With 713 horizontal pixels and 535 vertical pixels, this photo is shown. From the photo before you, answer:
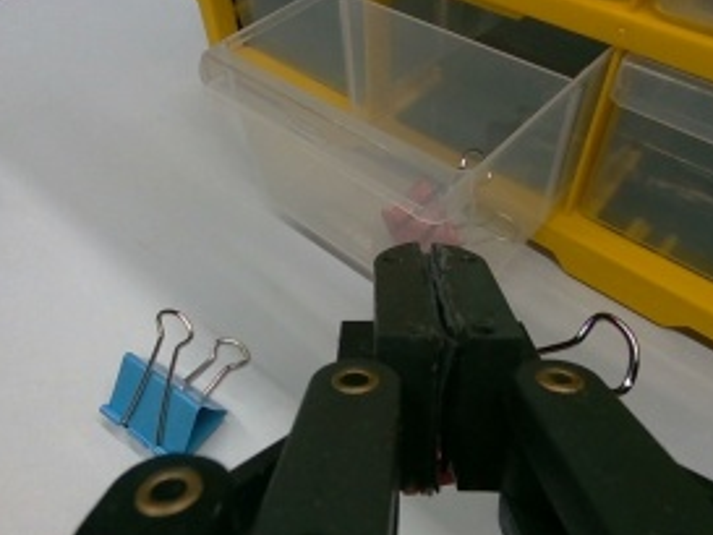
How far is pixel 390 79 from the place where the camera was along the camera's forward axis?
256 millimetres

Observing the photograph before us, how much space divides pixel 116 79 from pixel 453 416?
0.391 metres

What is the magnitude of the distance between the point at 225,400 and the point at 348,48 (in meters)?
0.164

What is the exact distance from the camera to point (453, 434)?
0.084m

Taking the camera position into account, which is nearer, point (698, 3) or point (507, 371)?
point (507, 371)

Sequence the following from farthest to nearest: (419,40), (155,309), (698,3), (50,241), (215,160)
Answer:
(215,160) → (50,241) → (155,309) → (419,40) → (698,3)

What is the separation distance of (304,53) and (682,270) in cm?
18.4

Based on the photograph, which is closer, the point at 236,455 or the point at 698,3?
the point at 698,3

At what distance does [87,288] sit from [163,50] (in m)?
0.221

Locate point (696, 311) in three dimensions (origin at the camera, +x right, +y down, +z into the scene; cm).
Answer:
(13.7, 1.8, 22.3)

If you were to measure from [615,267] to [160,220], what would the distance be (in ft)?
0.735

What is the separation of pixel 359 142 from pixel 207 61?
0.245 feet

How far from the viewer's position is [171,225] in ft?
0.983

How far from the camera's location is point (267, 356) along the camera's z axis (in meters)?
0.245

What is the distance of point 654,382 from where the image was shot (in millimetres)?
226

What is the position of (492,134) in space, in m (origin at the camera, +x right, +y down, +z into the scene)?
(0.057, -0.056, 0.234)

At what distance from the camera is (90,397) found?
236 millimetres

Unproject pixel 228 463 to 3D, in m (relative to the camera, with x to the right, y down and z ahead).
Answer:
(-0.048, 0.073, 0.215)

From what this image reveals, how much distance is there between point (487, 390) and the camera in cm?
8.0

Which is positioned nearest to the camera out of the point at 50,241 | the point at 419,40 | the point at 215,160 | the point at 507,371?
the point at 507,371

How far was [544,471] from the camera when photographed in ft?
0.207

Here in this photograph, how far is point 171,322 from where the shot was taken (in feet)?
0.852

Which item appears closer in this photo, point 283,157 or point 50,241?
point 283,157
